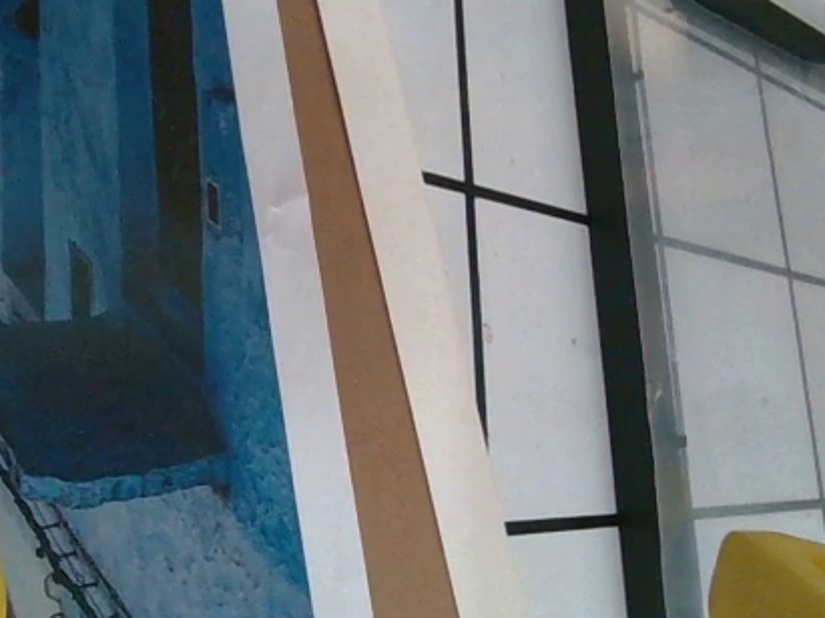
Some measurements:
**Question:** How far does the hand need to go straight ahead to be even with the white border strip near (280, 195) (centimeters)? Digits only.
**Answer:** 11.8

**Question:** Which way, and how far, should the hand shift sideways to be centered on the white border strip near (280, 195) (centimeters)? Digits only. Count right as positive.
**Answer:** -1.8

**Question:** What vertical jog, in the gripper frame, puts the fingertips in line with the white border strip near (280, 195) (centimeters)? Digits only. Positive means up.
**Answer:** 0.3

